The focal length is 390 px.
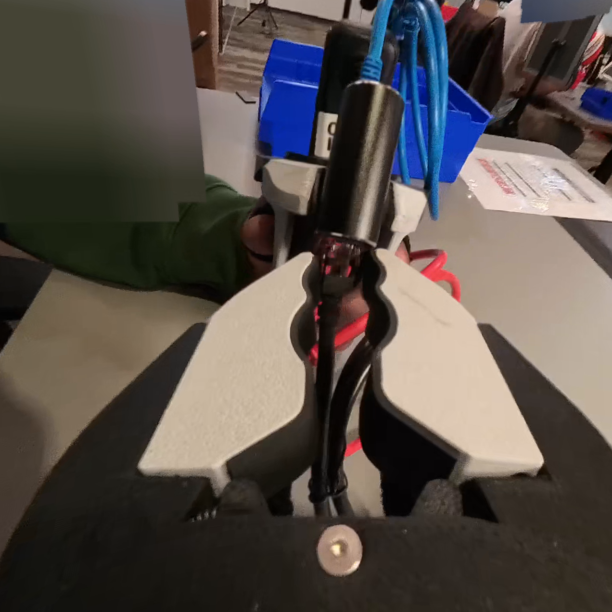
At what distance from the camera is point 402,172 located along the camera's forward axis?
247 millimetres

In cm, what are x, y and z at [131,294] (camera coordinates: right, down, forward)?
(-13.1, -1.0, 31.4)

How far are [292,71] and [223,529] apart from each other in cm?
68.0

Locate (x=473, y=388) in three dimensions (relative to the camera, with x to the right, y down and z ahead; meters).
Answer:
(0.034, 0.016, 0.075)

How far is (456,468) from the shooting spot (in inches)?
2.48

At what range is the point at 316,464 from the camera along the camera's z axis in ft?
0.40

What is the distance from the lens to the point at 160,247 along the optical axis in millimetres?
299

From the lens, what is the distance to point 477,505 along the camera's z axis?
60mm

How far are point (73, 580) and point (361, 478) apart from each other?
0.658ft

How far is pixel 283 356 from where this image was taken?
87 mm

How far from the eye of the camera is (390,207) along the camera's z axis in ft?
0.46

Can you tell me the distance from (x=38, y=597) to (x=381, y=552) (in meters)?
0.04

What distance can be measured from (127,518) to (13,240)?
33.5 centimetres

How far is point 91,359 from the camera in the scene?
27.1cm

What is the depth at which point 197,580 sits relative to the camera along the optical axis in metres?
0.05

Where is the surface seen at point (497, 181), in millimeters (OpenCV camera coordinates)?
(303, -197, 569)

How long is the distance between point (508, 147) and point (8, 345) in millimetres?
784
